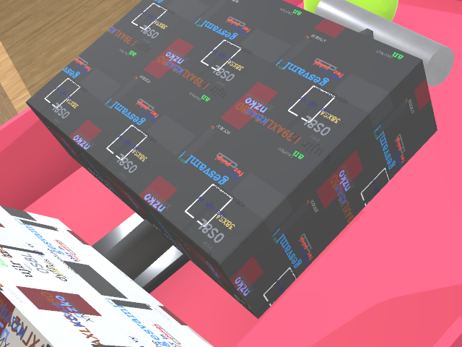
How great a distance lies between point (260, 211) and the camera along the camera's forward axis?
1.216 ft

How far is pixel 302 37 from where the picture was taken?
438 mm

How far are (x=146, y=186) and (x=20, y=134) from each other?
0.217 metres

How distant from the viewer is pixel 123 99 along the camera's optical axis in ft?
1.517

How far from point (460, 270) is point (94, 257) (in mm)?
212

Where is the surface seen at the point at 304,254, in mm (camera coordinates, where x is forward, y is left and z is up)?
(406, -41, -45)

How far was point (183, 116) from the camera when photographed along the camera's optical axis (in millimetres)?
433

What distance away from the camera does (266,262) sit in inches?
15.18

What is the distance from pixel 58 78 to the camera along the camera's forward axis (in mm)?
500

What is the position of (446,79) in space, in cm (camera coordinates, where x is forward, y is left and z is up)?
(57.3, -17.0, 7.4)

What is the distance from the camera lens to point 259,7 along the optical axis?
0.469m

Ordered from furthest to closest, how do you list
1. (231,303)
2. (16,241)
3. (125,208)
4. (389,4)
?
(389,4) → (125,208) → (231,303) → (16,241)

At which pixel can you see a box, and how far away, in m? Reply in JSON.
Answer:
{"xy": [240, 130], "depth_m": 0.410}

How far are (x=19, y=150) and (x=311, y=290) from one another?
27.6 cm

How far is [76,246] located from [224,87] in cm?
13.0

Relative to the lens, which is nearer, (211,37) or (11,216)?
(11,216)

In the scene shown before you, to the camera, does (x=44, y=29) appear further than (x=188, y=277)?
Yes

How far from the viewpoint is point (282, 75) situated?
0.424 meters
